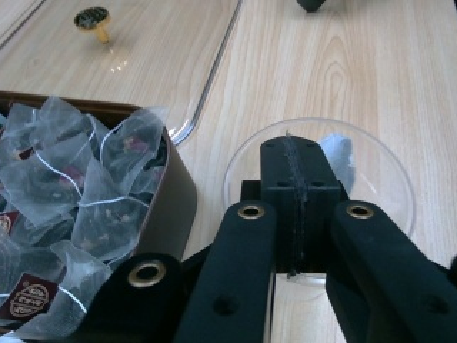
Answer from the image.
Any idea how wide the tea bag near (43, 180) is?
(1) 4 cm
(2) 2 cm
Answer: (1)
The tea bag near (43, 180) — depth?
(1) 6 cm
(2) 10 cm
(3) 16 cm
Answer: (3)
